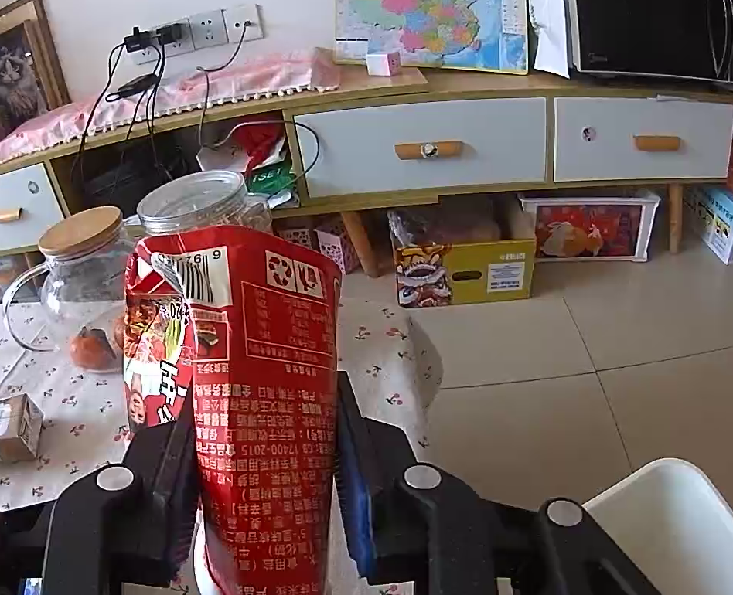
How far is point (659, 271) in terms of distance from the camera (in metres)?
0.956

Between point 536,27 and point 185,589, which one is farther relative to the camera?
point 536,27

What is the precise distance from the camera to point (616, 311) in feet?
2.877

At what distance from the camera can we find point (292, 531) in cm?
8.7

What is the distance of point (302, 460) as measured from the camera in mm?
91

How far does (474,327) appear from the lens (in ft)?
2.928

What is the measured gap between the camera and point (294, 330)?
9.5cm

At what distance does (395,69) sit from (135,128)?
1.730ft

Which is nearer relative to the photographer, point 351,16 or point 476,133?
point 476,133

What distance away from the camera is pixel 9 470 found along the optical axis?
298mm

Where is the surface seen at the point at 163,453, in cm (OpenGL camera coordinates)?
(-3.8, -3.1, -8.4)

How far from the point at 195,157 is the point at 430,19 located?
0.606 metres

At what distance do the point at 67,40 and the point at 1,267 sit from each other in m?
0.656

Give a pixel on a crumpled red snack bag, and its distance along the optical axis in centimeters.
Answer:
(264, 386), 8.9 centimeters

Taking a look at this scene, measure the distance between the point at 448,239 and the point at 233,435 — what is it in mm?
887

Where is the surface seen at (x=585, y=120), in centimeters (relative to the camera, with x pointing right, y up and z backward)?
(43.5, 32.3, -80.3)

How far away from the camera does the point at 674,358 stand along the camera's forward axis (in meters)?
0.754

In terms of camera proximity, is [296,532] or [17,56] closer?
[296,532]
